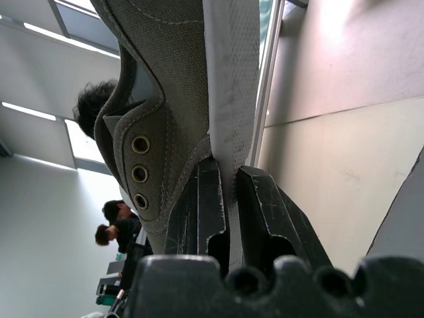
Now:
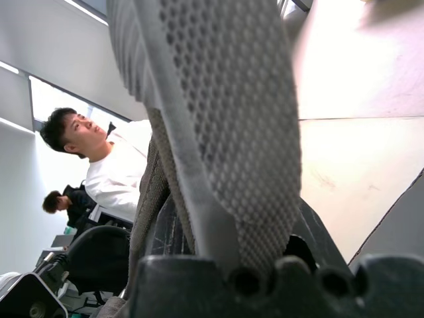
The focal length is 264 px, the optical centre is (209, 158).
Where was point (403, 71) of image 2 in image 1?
[410, 49]
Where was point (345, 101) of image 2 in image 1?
[357, 90]
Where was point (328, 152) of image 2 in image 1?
[348, 145]
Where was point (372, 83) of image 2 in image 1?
[381, 67]
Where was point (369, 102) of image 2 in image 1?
[380, 87]
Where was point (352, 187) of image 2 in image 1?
[378, 176]
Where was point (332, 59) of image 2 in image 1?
[337, 50]
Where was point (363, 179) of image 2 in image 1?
[387, 167]
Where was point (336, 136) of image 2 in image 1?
[354, 127]
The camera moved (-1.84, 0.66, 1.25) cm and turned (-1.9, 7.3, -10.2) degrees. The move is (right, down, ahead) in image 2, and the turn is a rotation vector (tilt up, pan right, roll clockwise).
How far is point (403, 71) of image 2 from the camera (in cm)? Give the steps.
In image 1: (410, 49)
Lens distortion: small
Corrected for the turn = (410, 49) rotated by (1.9, -7.3, 10.2) degrees = (378, 80)
Shift in x = 378 - 403 = -25 px
Pixels from centre = 378 - 209 = 169 px
Depth = (focal length * move right - pixels from centre * move ahead) / shift = (264 * (-1.84) - 169 * 1.25) / (-25) = (-485.76 - 211.25) / (-25) = -697.01 / (-25) = 27.9 cm
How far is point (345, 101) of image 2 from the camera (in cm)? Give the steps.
In image 1: (357, 90)
Lens distortion: small
Corrected for the turn = (357, 90) rotated by (1.9, -7.3, 10.2) degrees = (326, 108)
Shift in x = 326 - 345 = -19 px
Pixels from centre = 326 - 209 = 117 px
Depth = (focal length * move right - pixels from centre * move ahead) / shift = (264 * (-1.84) - 117 * 1.25) / (-19) = (-485.76 - 146.25) / (-19) = -632.01 / (-19) = 33.3 cm
